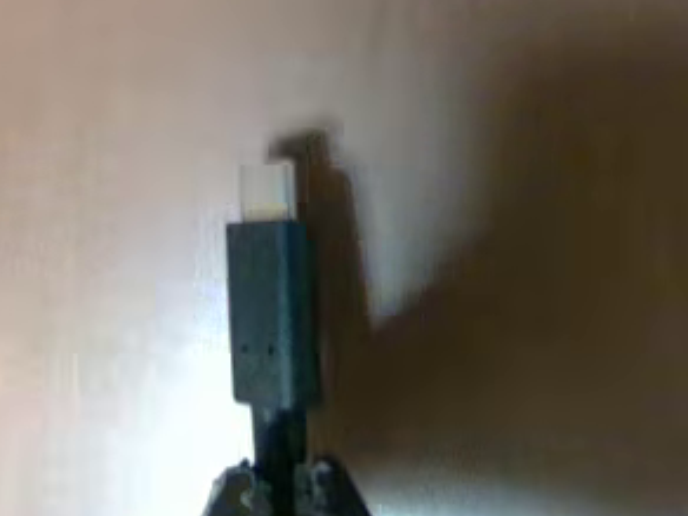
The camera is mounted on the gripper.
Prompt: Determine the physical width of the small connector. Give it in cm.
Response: 1.1 cm

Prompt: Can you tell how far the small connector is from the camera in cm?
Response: 9.3 cm

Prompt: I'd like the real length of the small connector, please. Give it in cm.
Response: 3.1 cm

